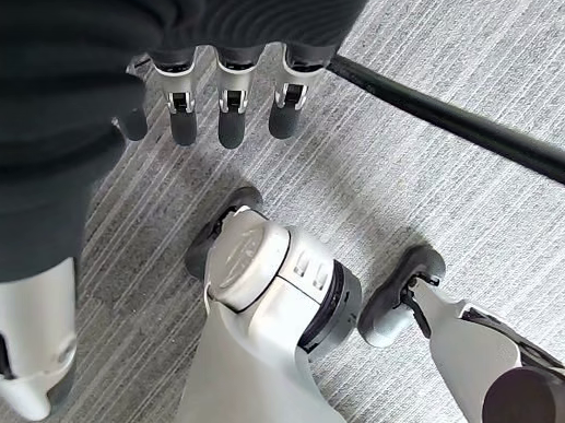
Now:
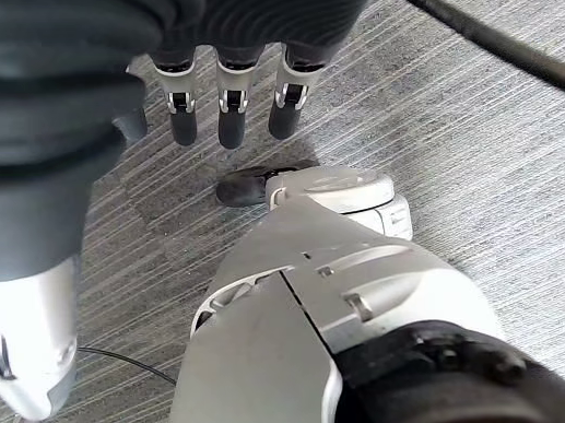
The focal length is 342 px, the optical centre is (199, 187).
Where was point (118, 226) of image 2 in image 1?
[84, 322]
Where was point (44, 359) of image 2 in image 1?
on the gripper
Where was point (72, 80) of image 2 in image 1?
on the gripper
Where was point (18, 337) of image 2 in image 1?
on the gripper
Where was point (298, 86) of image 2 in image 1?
on the gripper
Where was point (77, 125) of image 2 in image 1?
on the gripper
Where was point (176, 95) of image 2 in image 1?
on the gripper
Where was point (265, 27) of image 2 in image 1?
on the gripper
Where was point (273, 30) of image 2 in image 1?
on the gripper
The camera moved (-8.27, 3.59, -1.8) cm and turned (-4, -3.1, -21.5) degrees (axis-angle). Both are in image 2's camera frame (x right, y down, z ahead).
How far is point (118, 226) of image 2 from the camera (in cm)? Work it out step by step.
Same point in image 1: (84, 322)
Lens distortion: small
Corrected for the turn = (84, 322) rotated by (4, 3.1, 21.5) degrees = (71, 248)
Parallax in x = 71 − 118 = -47 px
Pixels from centre = 71 − 199 = -128 px
Depth = (focal length × move right − pixels from centre × move ahead) / parallax = (342 × (-8.27) − (-128) × (-1.8)) / (-47) = (-2828.34 − 230.4) / (-47) = -3058.74 / (-47) = 65.1 cm
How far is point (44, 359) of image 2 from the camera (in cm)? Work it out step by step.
Same point in image 1: it moves with the camera, so can't triangulate
Depth ≈ 7.4 cm
